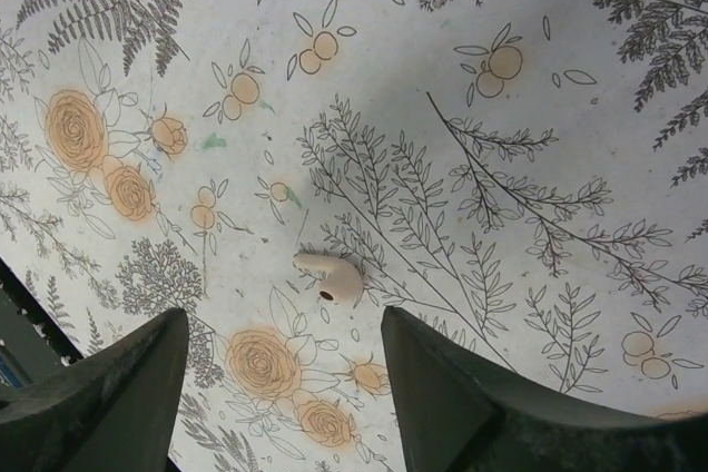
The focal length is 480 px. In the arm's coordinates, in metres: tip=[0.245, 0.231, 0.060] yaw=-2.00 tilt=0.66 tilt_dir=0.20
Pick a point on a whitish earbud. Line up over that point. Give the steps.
Whitish earbud: at (340, 286)
Spot straight below the gripper: (341, 259)
Gap right in the image ≈ 0.000 m
Gap up in the image ≈ -0.011 m
Image right, in the arm's axes = (cos(yaw), sin(yaw)) = (cos(-2.00), sin(-2.00)) = (-0.416, -0.909)
Image up, in the arm's axes = (-sin(yaw), cos(yaw)) = (0.909, -0.416)
Move = gap right × image right + gap up × image up = 0.000 × (-0.416, -0.909) + (-0.011) × (0.909, -0.416) = (-0.010, 0.005) m
Goal = tip + move = (0.245, 0.231) + (-0.010, 0.005) = (0.235, 0.236) m
Distance to move = √((-0.010)² + 0.005²) = 0.011 m
Lined up already (within 0.02 m)? 0.011 < 0.02, so yes
